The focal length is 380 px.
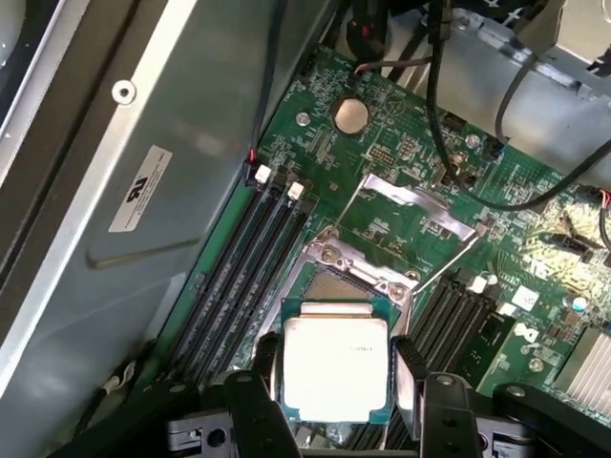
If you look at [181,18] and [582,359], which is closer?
[181,18]

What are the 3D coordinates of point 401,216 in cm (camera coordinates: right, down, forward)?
(5.8, -1.0, 22.7)

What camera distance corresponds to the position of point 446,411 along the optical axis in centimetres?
8.5

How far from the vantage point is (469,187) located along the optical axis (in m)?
0.218

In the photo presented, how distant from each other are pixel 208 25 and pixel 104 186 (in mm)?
60

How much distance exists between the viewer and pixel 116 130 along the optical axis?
76 mm

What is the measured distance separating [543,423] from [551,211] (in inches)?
7.01

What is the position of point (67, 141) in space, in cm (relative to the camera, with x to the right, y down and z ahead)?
(-4.8, -1.8, 7.5)

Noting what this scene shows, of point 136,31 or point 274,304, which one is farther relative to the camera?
point 274,304

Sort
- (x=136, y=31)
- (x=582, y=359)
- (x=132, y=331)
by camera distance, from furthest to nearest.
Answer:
(x=582, y=359) > (x=132, y=331) > (x=136, y=31)

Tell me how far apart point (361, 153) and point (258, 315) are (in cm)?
11.7

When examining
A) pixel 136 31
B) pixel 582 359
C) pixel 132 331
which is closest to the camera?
pixel 136 31

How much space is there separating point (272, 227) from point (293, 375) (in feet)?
0.338

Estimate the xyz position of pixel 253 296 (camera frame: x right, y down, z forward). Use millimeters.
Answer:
(-31, 38, 229)

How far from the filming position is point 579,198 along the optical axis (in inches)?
8.80

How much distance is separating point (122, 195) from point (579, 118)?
26.8cm

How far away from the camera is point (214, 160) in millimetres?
173

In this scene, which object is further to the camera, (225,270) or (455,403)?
(225,270)

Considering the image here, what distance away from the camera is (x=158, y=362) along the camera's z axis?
9.32 inches

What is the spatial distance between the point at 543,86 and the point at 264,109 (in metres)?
0.179

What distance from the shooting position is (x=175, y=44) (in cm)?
7.5

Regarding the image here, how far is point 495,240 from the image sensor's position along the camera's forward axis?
0.226 meters

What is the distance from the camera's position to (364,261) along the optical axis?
217mm
